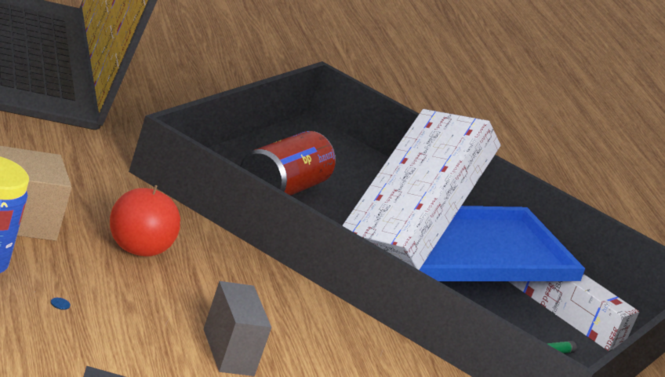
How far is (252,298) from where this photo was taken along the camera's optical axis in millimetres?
1825

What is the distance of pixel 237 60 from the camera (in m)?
2.545

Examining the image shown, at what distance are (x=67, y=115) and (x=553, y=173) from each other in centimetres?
72.5

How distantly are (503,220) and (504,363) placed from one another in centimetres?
31.6

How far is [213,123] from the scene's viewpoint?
7.318ft

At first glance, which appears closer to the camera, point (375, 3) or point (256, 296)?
point (256, 296)

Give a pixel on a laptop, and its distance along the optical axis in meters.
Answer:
(67, 56), 2.335 meters

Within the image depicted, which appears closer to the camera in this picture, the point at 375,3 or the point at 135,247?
the point at 135,247

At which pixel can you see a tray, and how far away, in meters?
(499, 249), 2.129 meters

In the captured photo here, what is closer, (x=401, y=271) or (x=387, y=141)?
(x=401, y=271)

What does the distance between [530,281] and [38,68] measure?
2.191ft

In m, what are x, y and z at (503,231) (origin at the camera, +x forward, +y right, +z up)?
(2.175, 0.205, -0.051)

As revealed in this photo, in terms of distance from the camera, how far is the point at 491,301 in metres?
2.115

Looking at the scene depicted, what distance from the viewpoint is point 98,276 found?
6.196ft

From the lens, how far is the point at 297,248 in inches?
79.81

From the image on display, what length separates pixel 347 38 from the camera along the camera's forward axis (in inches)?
108.74

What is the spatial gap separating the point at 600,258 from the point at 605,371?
1.219 feet

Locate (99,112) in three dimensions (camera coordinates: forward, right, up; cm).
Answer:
(219.6, -28.2, 9.2)

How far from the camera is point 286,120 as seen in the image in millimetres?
2401
